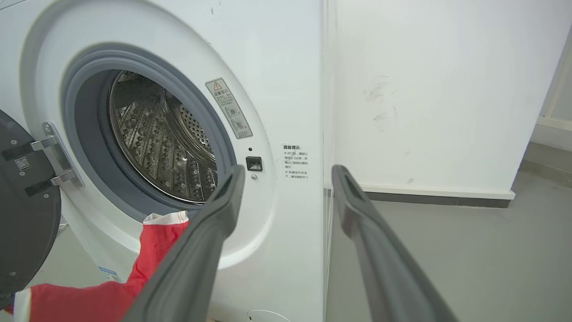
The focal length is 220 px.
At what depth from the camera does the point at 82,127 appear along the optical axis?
396 millimetres

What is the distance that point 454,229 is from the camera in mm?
769

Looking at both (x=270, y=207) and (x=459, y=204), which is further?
(x=459, y=204)

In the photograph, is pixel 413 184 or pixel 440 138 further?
pixel 413 184

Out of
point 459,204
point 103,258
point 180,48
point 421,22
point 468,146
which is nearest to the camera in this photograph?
point 180,48

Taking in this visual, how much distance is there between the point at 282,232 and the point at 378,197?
725 millimetres

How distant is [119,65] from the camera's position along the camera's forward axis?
11.84 inches

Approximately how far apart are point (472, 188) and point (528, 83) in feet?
1.288

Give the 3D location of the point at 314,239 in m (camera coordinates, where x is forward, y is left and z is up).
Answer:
(0.333, -0.046, -0.122)

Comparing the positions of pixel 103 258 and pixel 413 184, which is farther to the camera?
pixel 413 184

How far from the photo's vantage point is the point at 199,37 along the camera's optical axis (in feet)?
0.814

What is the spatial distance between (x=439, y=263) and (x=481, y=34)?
705 millimetres

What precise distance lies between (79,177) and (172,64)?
0.365 m

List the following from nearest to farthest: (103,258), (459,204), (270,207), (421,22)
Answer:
(270,207), (103,258), (421,22), (459,204)

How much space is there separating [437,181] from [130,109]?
1.091 metres

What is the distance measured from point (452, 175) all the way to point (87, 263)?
1.397 metres

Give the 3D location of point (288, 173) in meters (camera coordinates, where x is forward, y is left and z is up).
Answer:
(0.289, -0.005, -0.020)

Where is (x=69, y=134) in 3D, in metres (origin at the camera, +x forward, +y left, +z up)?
(0.392, 0.398, 0.045)

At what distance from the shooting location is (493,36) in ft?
2.034

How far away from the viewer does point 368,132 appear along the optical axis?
0.846 m

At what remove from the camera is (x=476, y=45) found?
64.1 centimetres

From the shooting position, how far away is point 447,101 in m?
0.728

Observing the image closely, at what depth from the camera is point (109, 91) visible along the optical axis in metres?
0.427
